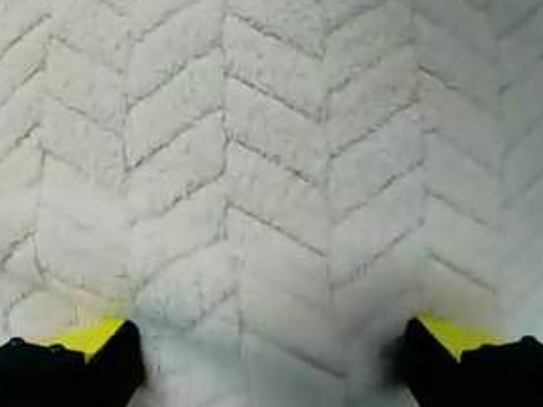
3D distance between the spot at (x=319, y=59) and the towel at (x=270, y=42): 13 millimeters.
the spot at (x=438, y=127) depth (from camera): 95 millimeters.
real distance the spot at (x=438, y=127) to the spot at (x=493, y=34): 32 millimeters.
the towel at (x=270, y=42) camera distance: 91 millimeters.
